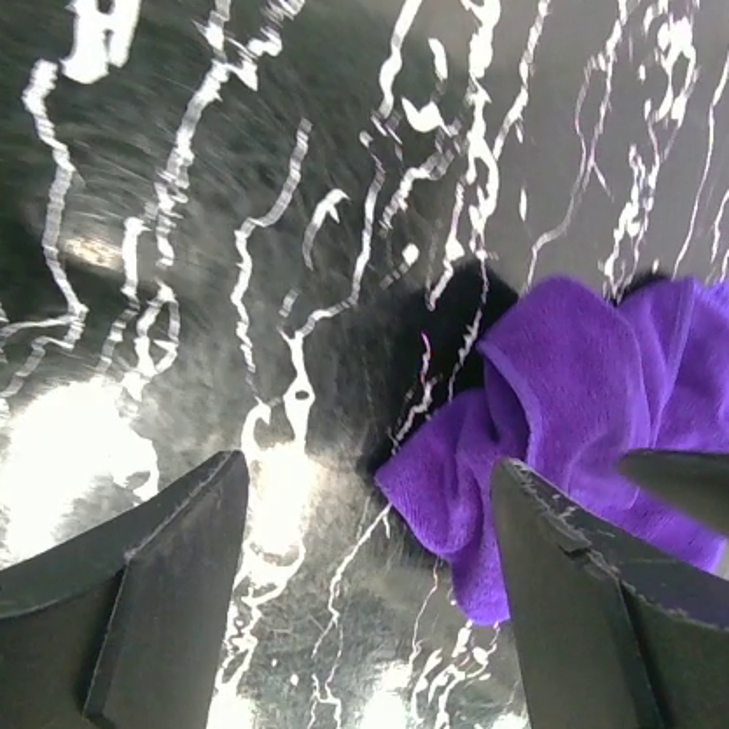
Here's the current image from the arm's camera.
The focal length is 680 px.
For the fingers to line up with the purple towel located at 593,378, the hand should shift 3 in right.
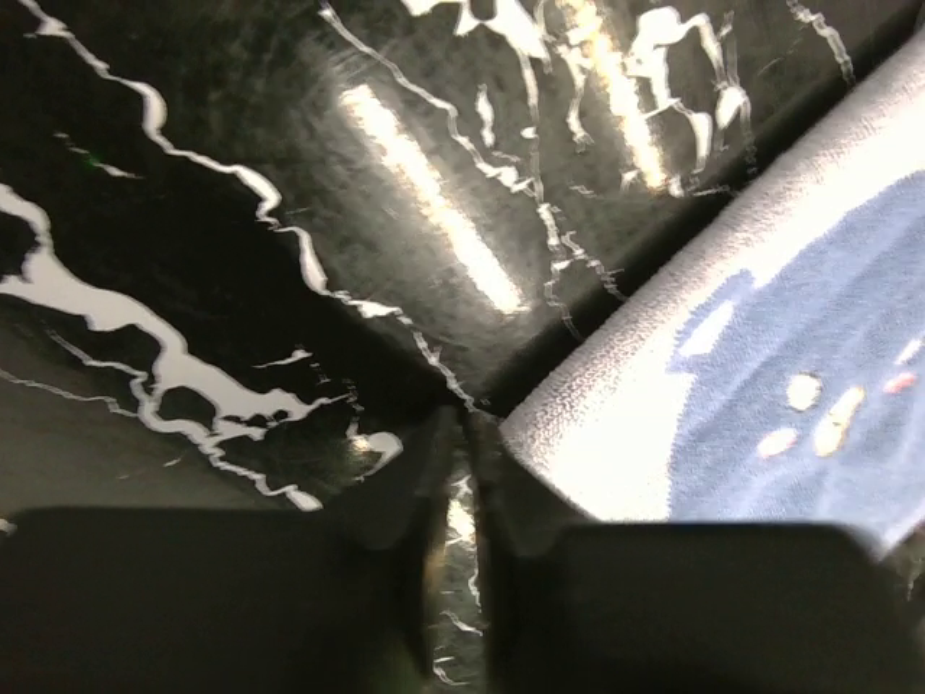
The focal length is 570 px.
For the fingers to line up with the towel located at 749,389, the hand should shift 4 in right.
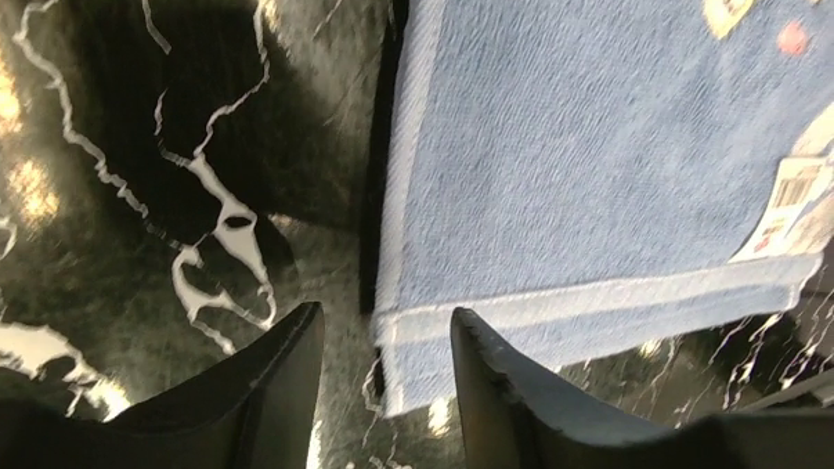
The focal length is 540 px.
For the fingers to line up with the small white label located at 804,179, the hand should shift 7 in right.
